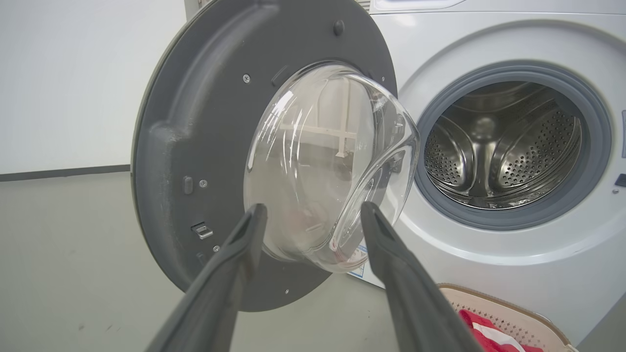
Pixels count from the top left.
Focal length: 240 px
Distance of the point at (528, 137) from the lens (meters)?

0.723 m

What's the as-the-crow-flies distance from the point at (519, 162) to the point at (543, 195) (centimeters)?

35.1 cm

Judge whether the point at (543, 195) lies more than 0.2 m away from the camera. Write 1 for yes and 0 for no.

1

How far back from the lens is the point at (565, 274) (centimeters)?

48.5 cm

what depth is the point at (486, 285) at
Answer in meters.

0.580 m

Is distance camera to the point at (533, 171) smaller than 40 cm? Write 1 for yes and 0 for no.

0

